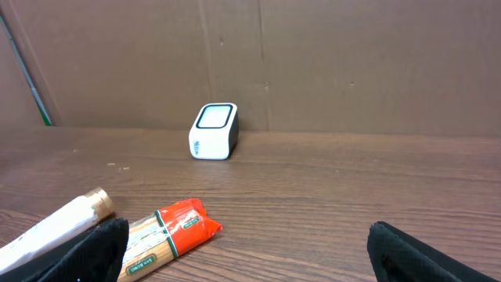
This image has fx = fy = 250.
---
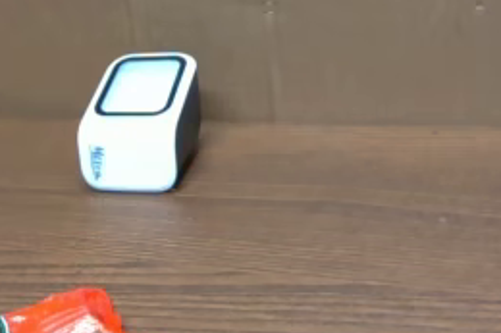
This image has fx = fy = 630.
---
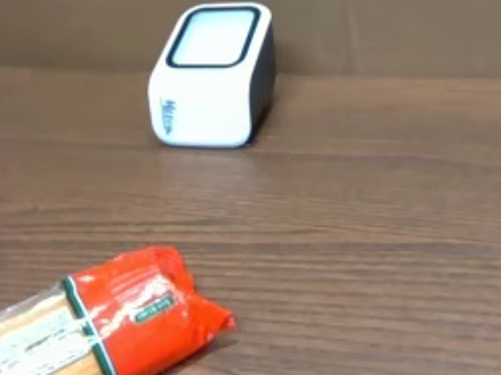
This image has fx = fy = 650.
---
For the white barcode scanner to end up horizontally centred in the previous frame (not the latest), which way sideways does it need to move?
right

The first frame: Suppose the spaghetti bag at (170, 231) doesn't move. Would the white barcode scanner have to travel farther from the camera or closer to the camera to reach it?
closer

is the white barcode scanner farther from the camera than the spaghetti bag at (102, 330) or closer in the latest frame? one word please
farther

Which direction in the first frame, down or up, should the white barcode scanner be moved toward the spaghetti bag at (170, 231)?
down

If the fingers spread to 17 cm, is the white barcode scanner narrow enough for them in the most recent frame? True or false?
true

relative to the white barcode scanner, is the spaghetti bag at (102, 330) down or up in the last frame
down

